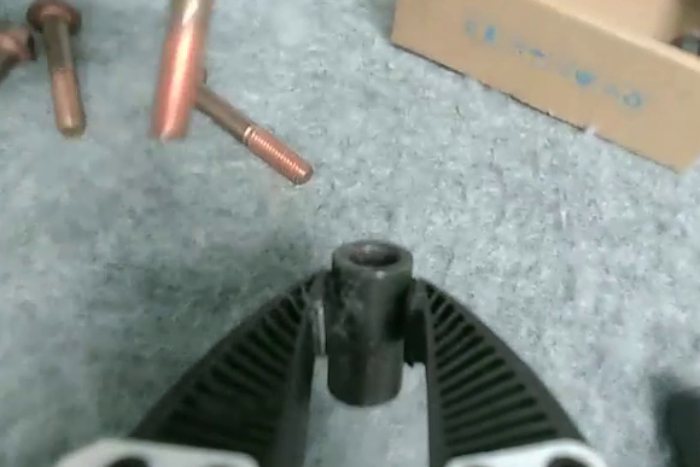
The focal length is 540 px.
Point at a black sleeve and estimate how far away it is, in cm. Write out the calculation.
Pixel: (366, 313)
Edges: (354, 404), (373, 240)
Apparent size = √((373 - 354)² + (404 - 240)²) = 165 px
Physical size ≈ 3.6 cm
Depth = focal length × physical size / apparent size = 540 × 3.6 / 165 = 11.8 cm
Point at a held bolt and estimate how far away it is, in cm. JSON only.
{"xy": [182, 39], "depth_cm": 12.6}
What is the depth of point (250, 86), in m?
0.242
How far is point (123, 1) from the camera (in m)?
0.265
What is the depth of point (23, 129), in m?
0.210
